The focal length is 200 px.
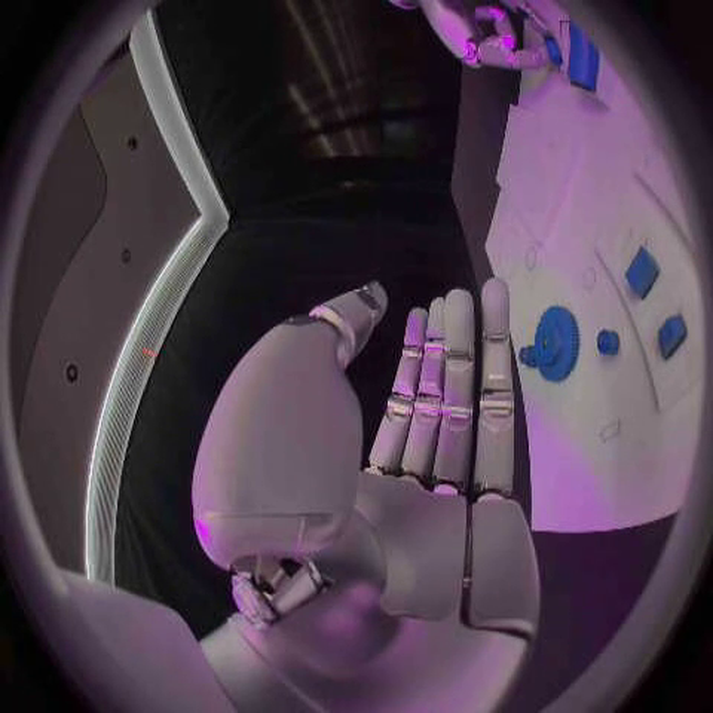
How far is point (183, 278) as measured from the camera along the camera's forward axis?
93.6 centimetres

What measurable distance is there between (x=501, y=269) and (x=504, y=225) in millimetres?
60

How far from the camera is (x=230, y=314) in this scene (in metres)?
0.83

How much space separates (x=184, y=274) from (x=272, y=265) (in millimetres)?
655

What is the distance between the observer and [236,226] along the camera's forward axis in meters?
1.18

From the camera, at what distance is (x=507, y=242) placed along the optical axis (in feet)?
0.80

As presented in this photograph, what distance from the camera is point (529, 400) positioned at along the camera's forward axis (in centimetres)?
18.9

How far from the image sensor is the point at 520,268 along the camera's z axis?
0.21 m

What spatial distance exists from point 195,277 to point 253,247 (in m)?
0.45

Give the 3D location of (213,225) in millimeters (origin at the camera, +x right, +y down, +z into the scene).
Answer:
(-1024, -741, 1083)

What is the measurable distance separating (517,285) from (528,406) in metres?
0.13

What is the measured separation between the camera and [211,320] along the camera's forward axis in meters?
0.84

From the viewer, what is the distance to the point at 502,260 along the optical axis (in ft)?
0.87

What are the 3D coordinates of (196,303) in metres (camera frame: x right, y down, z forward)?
(-0.921, -0.241, 0.913)

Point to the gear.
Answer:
[557, 342]
